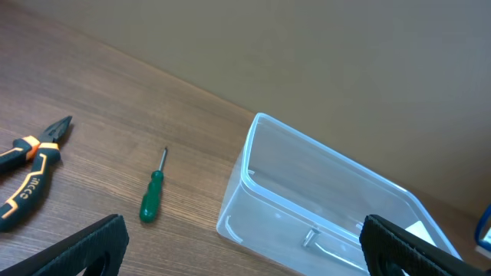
If the gripper were directly over the pliers @ (31, 148) but should be over the screwdriver @ (150, 202), which way should it shift to correct the error, left or right?
Right
To move the pliers @ (31, 148) off the picture by the shortest route, should it be slid left or right?
Left
